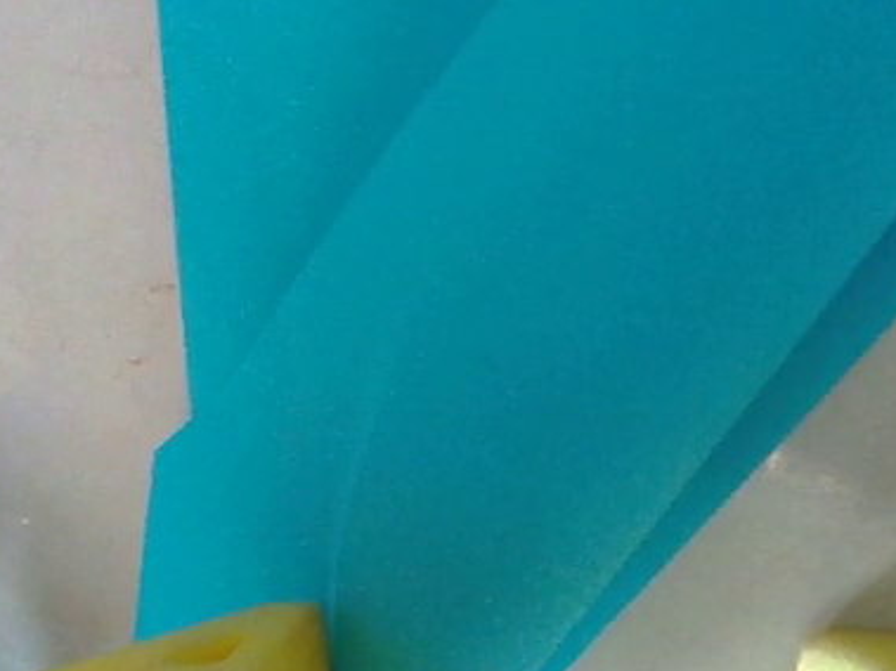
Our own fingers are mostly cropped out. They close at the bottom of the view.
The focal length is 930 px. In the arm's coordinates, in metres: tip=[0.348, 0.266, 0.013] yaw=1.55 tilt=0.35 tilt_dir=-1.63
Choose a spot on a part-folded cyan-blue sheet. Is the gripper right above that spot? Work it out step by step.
Part-folded cyan-blue sheet: pixel (561, 178)
Going straight down, the gripper lands at: (591, 643)
Error right in the picture ≈ -0.002 m
Error up in the picture ≈ 0.049 m
Picture right, in the arm's axes = (cos(yaw), sin(yaw)) = (cos(1.55), sin(1.55)) = (0.021, 1.000)
Picture up, in the arm's axes = (-sin(yaw), cos(yaw)) = (-1.000, 0.021)
Move = error right × picture right + error up × picture up = -0.002 × (0.021, 1.000) + 0.049 × (-1.000, 0.021) = (-0.049, -0.001) m
Target = tip + move = (0.348, 0.266) + (-0.049, -0.001) = (0.299, 0.265) m
Length of the move = √((-0.049)² + (-0.001)²) = 0.049 m
Lined up (within 0.02 m)? 0.049 ≥ 0.02, so no
